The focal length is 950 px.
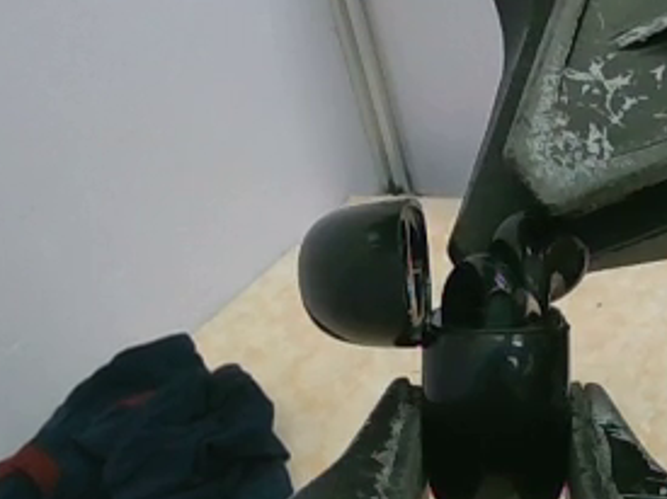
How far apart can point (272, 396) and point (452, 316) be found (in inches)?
24.51

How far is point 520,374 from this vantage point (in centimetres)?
11.6

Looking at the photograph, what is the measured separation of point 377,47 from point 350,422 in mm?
472

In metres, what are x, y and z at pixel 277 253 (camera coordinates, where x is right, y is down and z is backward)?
(-0.051, 0.004, -0.948)

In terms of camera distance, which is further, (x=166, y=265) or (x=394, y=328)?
(x=166, y=265)

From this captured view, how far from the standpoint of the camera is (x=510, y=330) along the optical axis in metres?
0.117

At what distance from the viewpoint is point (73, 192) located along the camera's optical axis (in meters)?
0.759

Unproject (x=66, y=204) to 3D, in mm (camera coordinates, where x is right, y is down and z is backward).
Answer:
(-196, -33, -754)

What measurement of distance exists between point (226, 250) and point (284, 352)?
0.144m

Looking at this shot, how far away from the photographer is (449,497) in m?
0.124

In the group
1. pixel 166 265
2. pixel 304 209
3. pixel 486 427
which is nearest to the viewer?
pixel 486 427

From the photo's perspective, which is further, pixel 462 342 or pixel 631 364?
pixel 631 364

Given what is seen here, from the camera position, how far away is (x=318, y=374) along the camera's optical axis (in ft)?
2.441

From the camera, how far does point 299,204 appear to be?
97.0 centimetres

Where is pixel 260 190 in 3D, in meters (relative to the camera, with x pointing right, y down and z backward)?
(-0.066, -0.055, -0.923)

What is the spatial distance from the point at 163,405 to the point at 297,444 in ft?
0.316

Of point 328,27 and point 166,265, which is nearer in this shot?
point 166,265

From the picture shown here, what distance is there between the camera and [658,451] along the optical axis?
555 millimetres

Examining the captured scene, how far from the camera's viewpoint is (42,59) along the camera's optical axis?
0.731 metres

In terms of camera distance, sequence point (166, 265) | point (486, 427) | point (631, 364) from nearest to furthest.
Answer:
point (486, 427) → point (631, 364) → point (166, 265)

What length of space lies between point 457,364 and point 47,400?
2.231 feet

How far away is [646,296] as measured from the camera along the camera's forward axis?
705 millimetres
